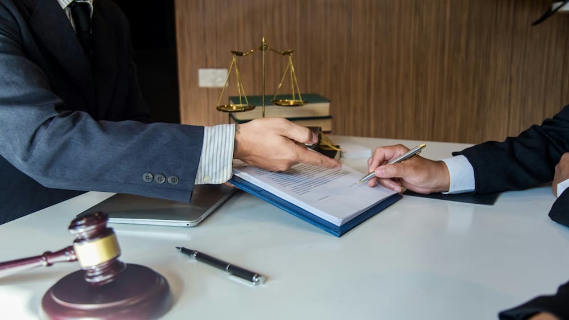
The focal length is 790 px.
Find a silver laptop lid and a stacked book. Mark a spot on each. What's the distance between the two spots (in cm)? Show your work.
Silver laptop lid: pixel (164, 207), depth ≈ 126.8 cm
Stacked book: pixel (293, 114), depth ≈ 183.0 cm
Gap in the image plane ≈ 28.0 cm
Depth gap = 183.0 - 126.8 = 56.2 cm
Distance = √(gap in the image plane² + depth gap²) = √(28.0² + 56.2²) = 62.8 cm
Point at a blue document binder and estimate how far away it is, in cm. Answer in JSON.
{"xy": [308, 214], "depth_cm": 119.7}
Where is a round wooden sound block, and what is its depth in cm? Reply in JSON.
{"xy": [109, 296], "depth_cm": 93.9}
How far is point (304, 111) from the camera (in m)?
1.841
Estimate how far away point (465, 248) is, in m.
1.123
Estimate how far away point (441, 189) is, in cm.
137.5
